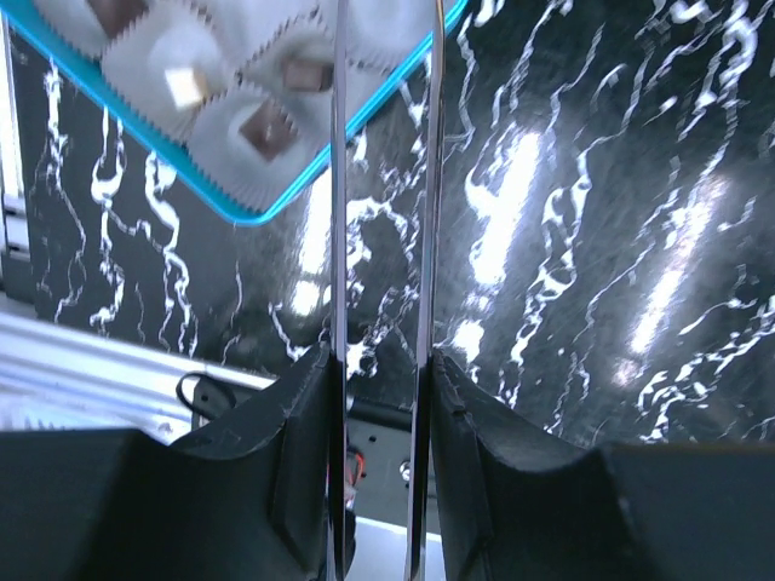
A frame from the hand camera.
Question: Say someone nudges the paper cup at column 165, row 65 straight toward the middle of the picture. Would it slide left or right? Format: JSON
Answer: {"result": "right"}

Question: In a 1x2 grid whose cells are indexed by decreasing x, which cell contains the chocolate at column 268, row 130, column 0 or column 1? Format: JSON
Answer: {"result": "column 1"}

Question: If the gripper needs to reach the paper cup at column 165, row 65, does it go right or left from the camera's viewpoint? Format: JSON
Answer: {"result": "left"}

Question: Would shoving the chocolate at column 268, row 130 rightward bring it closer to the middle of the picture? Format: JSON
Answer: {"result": "yes"}

